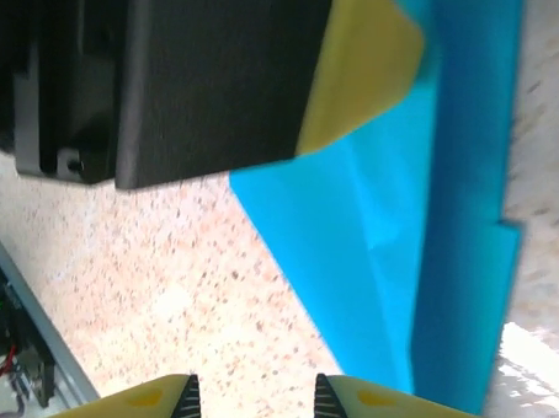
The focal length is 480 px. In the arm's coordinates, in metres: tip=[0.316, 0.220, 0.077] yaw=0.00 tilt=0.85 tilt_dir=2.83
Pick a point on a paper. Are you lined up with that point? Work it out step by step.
Paper: pixel (395, 251)
Where the gripper would land, going straight down: (434, 299)
Error right in the image ≈ -0.013 m
Error up in the image ≈ 0.012 m
Image right, in the arm's axes = (cos(yaw), sin(yaw)) = (cos(0.00), sin(0.00)) = (1.000, 0.000)
Image up, in the arm's axes = (-sin(yaw), cos(yaw)) = (0.000, 1.000)
Move = error right * image right + error up * image up = -0.013 * (1.000, 0.000) + 0.012 * (0.000, 1.000) = (-0.013, 0.012) m
Goal = tip + move = (0.316, 0.220) + (-0.013, 0.012) = (0.303, 0.232) m
Length of the move = sqrt((-0.013)^2 + 0.012^2) = 0.018 m
Lined up (within 0.02 m)? 0.018 < 0.02, so yes
